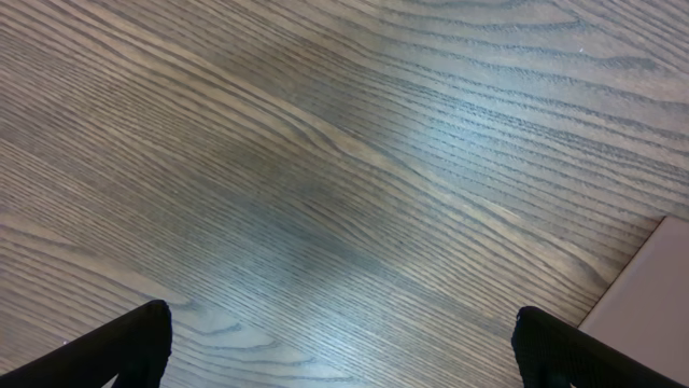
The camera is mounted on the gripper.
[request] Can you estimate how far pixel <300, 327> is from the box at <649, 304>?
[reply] The distance from the box at <649, 304> to pixel <300, 327> is 22.2 centimetres.
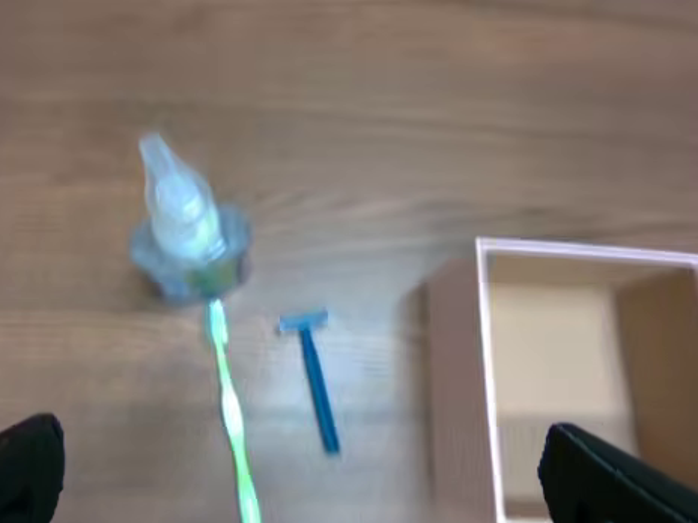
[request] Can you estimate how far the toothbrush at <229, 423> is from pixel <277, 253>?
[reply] The distance from pixel <277, 253> to the toothbrush at <229, 423> is 14.8 centimetres.
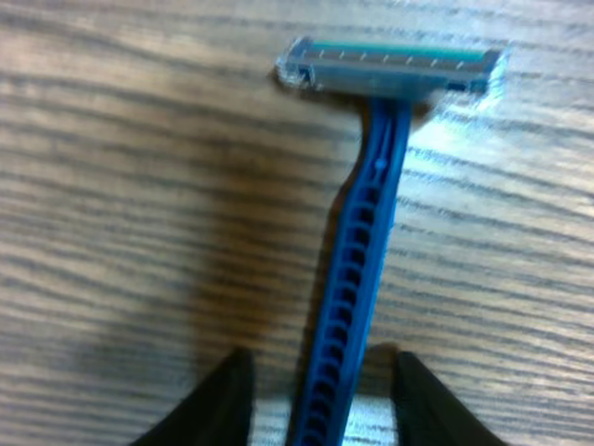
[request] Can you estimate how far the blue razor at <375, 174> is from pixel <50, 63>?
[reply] The distance from pixel <50, 63> to the blue razor at <375, 174> is 7.8 centimetres.
